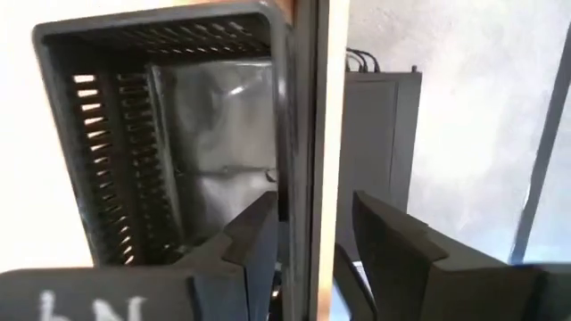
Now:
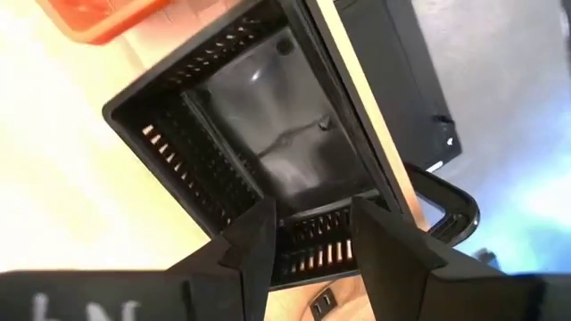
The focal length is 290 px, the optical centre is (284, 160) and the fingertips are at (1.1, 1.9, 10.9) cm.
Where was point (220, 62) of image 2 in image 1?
[205, 57]
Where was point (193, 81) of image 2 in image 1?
[168, 59]
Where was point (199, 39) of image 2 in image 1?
[184, 13]
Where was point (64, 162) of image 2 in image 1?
out of view
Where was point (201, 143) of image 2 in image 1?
[138, 123]
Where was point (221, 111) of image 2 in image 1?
[179, 105]
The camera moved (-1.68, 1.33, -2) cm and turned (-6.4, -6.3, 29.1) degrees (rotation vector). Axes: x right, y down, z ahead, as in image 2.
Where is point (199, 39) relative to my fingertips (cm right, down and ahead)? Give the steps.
In image 1: (184, 13)
Lens distortion: small
With the camera's turn undone = (184, 13) rotated by (6.4, 6.3, -29.1) degrees = (147, 41)
Disparity in x = 147 − 199 = -52 px
Pixels from centre = 147 − 284 = -137 px
Depth = (focal length × move right − pixels from centre × move ahead) ÷ disparity = (290 × (-1.68) − (-137) × (-2)) ÷ (-52) = (-487.2 − 274) ÷ (-52) = -761.2 ÷ (-52) = 14.6 cm
Right of the camera ≈ -4.4 cm
Down from the camera ≈ -6.2 cm
From the fingertips = (right, down, depth) − fingertips = (-4.4, -6.2, 14.6) − (1.1, 1.9, 10.9) = (-5.5, -8.1, 3.7) cm
Between the fingers? no
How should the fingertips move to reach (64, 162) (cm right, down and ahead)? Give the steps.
In image 1: out of view, so can't triangulate
Depth ≈ 20.4 cm
Right of the camera ≈ -15.7 cm
Down from the camera ≈ 0.1 cm
From the fingertips = (right, down, depth) − fingertips = (-15.7, 0.1, 20.4) − (1.1, 1.9, 10.9) = (-16.8, -1.8, 9.5) cm
Between the fingers? no
